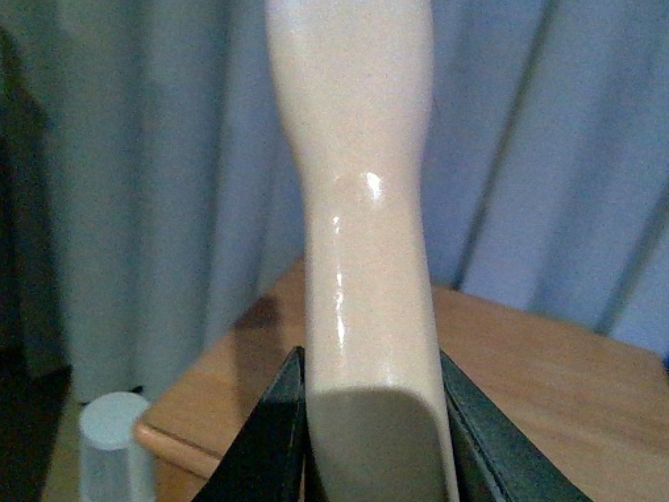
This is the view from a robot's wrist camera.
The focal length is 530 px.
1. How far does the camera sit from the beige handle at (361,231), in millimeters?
about 91 millimeters
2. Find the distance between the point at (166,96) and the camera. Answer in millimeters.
about 675 millimeters
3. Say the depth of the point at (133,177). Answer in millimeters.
about 747 millimeters
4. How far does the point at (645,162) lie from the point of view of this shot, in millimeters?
about 545 millimeters
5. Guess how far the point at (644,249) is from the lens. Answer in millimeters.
about 561 millimeters
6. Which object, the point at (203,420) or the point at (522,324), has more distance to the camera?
the point at (522,324)
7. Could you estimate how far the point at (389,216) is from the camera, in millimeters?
about 93 millimeters
